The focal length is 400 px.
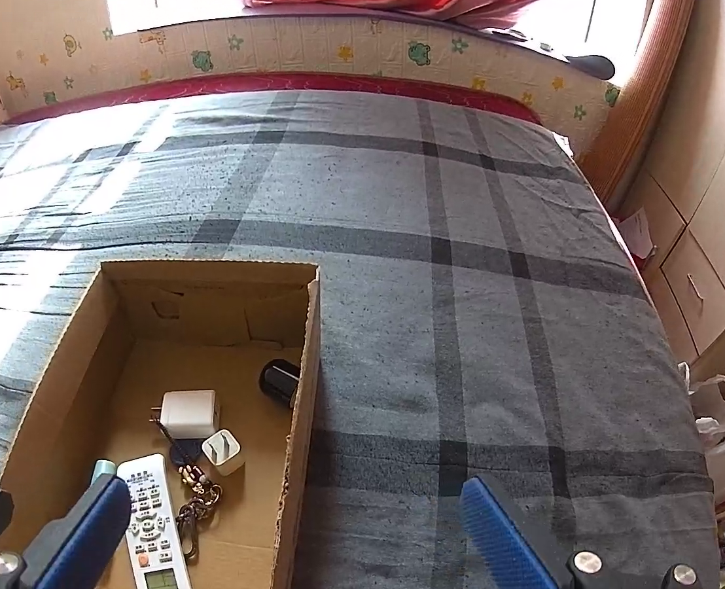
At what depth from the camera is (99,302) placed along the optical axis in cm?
32.0

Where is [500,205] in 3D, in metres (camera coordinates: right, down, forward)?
(0.235, -0.155, 0.644)

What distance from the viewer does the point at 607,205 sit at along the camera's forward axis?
4.364ft

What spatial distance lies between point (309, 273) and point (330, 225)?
23.3cm

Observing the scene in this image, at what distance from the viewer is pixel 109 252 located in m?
0.502

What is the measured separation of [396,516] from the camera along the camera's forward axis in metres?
0.301

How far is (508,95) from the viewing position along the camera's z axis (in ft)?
3.920

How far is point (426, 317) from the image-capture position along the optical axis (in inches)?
18.06

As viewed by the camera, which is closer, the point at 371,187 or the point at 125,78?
the point at 371,187

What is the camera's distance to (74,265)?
48.4 centimetres

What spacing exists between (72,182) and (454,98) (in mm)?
1023

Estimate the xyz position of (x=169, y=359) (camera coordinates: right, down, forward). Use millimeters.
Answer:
(-204, 65, 388)

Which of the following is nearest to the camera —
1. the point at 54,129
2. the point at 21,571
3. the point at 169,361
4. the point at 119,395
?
the point at 21,571

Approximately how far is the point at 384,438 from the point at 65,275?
491 mm

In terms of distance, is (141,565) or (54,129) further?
(54,129)

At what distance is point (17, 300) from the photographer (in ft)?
1.403

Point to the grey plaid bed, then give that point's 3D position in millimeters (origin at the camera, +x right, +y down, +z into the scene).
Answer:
(436, 300), at (88, 5, 479)

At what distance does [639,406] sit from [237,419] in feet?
1.506

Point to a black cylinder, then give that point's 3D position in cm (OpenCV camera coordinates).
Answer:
(279, 382), at (-7.3, 7.7, 34.5)
